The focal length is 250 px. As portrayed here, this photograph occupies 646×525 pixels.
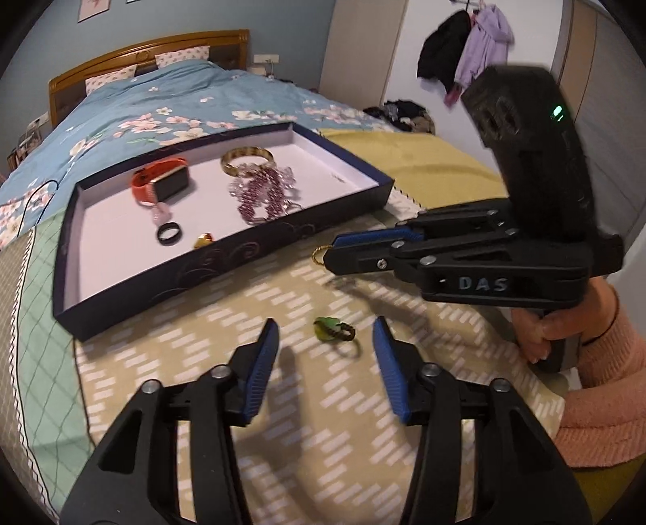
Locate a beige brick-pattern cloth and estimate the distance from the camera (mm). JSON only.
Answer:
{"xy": [306, 408], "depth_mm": 111}

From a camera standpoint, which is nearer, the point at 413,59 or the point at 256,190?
the point at 256,190

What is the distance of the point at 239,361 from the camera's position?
84 millimetres

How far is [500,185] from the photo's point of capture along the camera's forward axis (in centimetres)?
38.9

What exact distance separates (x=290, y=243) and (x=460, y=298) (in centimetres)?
12.8

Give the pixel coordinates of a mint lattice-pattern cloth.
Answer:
(32,330)

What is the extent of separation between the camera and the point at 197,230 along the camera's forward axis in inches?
7.04

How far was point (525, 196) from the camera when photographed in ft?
0.300

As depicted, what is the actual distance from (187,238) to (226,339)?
3.57 inches

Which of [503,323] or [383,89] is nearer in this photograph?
[503,323]

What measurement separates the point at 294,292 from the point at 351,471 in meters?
0.114

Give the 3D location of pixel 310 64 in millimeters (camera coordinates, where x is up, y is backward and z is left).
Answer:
(2039, -1997, 158)

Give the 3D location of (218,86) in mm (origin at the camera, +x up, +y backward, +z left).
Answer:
(974, -1047, 602)

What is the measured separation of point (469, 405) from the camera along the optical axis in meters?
0.060

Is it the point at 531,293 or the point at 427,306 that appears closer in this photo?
the point at 531,293

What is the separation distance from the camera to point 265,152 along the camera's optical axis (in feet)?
0.898

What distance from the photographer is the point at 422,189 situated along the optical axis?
0.294m

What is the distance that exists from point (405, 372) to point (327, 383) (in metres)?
0.058

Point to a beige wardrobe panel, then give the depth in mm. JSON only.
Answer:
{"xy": [363, 53], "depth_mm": 1623}

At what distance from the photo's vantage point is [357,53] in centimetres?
167.8
